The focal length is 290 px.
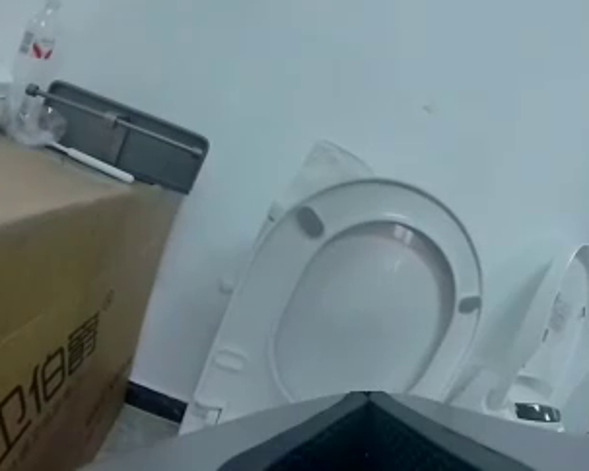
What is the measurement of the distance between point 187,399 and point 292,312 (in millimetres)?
611

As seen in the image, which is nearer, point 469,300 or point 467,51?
point 469,300

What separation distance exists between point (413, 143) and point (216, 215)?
47.0 centimetres

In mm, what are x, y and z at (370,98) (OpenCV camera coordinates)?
(158, -307, 604)

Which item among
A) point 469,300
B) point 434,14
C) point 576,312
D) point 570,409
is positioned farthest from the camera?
point 570,409

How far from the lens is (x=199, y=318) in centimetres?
70.4

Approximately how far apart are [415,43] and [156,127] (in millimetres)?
573

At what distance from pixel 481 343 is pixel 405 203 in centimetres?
66.7

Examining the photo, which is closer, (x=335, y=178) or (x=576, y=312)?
(x=335, y=178)

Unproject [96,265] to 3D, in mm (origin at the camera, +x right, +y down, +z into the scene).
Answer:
(-258, 36, 362)

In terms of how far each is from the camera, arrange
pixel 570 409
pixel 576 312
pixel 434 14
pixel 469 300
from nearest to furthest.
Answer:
1. pixel 469 300
2. pixel 434 14
3. pixel 576 312
4. pixel 570 409

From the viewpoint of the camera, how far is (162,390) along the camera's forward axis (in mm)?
751

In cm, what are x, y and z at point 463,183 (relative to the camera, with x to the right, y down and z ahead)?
(41.3, -13.4, 64.2)

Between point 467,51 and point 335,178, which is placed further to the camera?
point 467,51

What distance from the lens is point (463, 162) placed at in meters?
0.63

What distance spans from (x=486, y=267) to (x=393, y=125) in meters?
0.46

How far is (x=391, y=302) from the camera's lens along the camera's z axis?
37.9 cm

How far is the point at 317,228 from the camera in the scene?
13.80 inches

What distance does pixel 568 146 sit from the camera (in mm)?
618

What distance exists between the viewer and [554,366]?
65.1 cm

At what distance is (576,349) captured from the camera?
2.157 ft

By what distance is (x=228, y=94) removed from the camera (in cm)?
60.2

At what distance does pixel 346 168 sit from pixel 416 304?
21.4 cm
